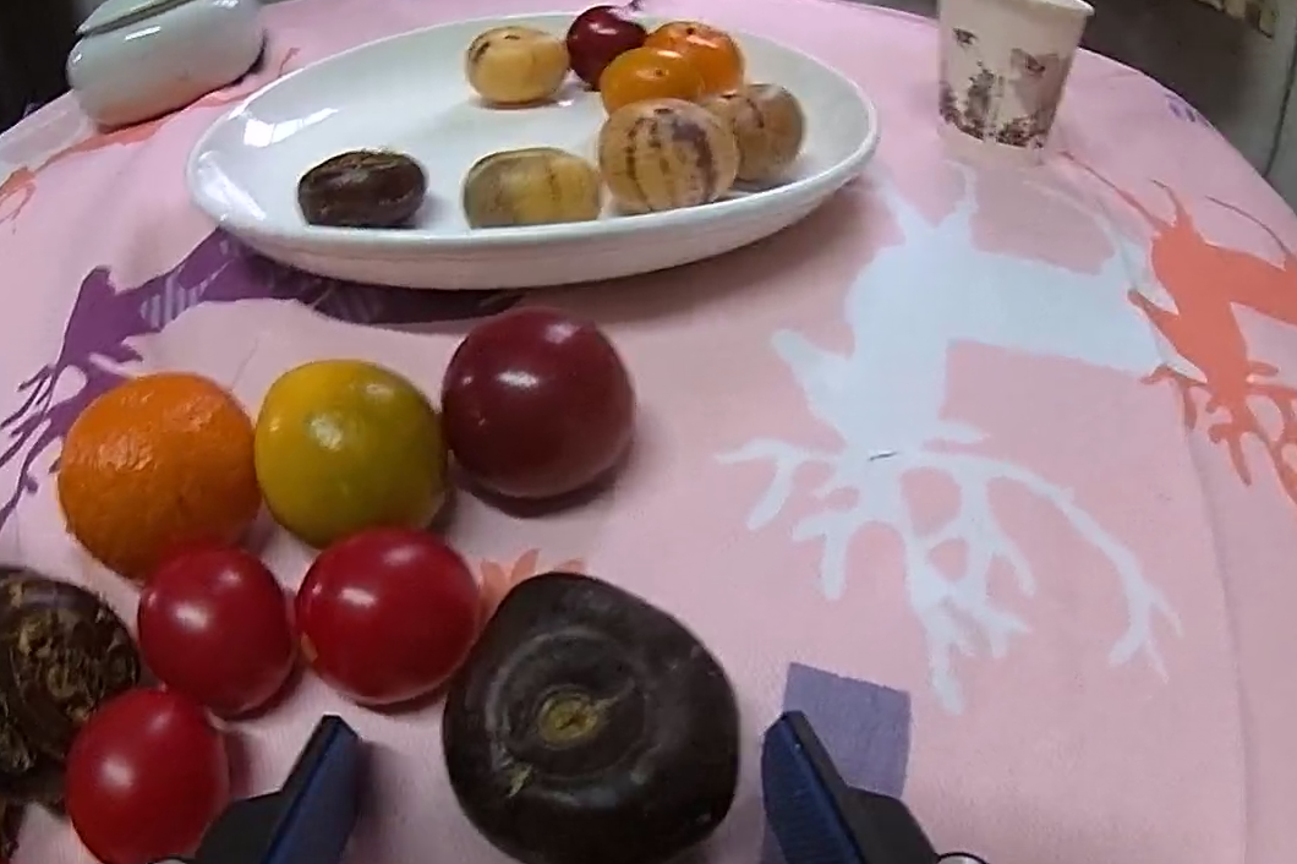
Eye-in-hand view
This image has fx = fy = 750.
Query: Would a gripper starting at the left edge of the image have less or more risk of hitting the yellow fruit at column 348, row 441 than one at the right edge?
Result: more
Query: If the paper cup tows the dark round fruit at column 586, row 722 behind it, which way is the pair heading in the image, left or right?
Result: right
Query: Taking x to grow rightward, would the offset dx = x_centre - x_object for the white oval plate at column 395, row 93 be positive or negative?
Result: positive
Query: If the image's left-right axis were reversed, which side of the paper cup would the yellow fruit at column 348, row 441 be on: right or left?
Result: right
